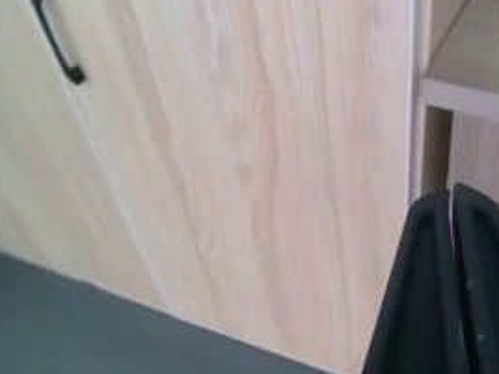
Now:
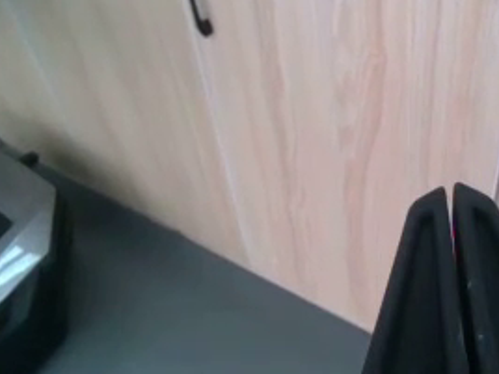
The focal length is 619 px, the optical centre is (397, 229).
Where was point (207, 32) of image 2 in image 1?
[79, 80]
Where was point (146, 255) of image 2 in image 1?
[56, 313]
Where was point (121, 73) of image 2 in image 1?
out of view
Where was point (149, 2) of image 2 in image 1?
[11, 52]
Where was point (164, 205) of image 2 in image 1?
[68, 259]
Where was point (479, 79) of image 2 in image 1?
[373, 107]
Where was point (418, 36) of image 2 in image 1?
[303, 68]
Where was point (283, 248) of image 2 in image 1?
[201, 291]
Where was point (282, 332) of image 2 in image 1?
out of view
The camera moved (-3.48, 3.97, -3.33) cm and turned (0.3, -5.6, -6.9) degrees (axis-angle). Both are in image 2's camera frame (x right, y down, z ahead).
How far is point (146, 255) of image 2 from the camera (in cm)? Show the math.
Match in image 1: (56, 313)
Lens distortion: too large to triangulate
Estimated depth ≈ 125.9 cm
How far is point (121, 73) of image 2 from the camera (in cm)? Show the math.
Match in image 1: out of view, so can't triangulate
Estimated depth ≈ 93.0 cm
